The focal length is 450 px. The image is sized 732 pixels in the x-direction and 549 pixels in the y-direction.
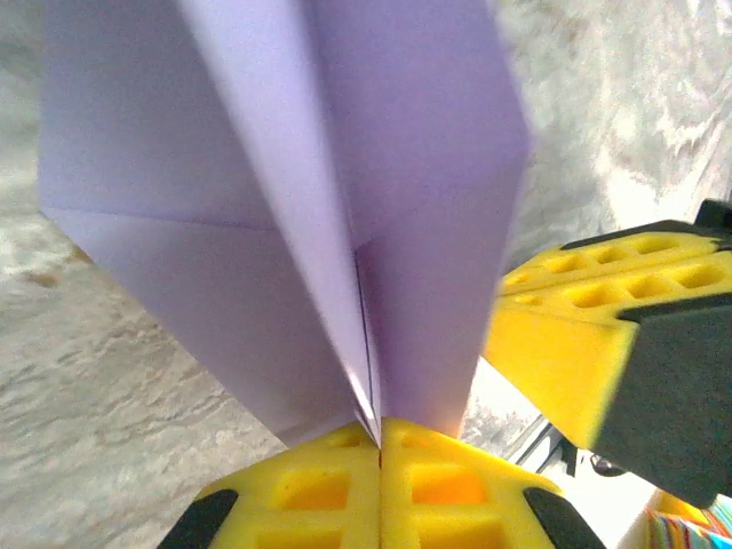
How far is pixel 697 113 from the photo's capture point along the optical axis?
30.2 centimetres

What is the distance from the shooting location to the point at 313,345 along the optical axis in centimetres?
7.9

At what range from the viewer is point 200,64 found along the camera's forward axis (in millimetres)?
63

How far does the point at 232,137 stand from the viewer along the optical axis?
6.5cm

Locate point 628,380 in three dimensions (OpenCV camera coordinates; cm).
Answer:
(5.7, 2.3, 9.8)

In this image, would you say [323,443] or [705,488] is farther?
[705,488]

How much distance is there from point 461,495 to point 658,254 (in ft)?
0.286

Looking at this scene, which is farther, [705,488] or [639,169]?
[639,169]

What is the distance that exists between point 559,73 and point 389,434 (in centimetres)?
15.4

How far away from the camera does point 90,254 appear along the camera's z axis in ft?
0.250

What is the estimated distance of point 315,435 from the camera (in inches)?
3.73

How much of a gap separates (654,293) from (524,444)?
0.168 metres

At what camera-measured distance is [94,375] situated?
8.6cm

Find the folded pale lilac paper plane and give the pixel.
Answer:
(343,206)

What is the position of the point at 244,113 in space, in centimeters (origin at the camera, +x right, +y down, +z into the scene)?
(-1.9, -2.3, 6.5)

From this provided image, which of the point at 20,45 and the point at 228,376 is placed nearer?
the point at 20,45

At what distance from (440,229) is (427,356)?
0.026 m

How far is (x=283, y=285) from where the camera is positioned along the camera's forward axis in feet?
0.240
